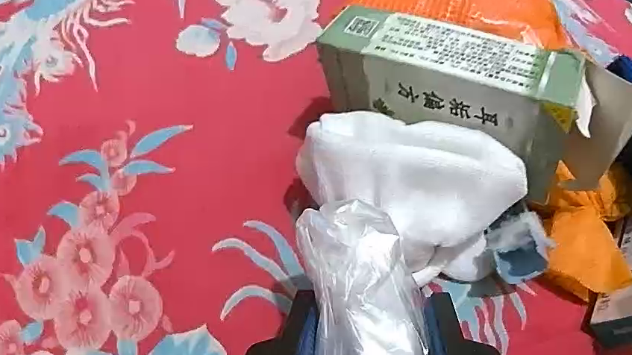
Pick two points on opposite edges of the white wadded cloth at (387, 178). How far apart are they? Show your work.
Real size: about 6.1 cm
Endpoints: (304, 141), (490, 225)
Size in pixels = sqrt((490 - 304)^2 + (225 - 141)^2) = 204 px
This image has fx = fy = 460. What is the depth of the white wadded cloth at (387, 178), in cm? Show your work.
Depth = focal length * real size / size in pixels = 460 * 6.1 / 204 = 13.8 cm
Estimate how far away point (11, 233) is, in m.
0.133
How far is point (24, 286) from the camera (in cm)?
12.5
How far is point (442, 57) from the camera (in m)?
0.134
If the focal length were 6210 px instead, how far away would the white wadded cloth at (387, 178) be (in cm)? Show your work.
Depth = focal length * real size / size in pixels = 6210 * 6.1 / 204 = 185.7 cm
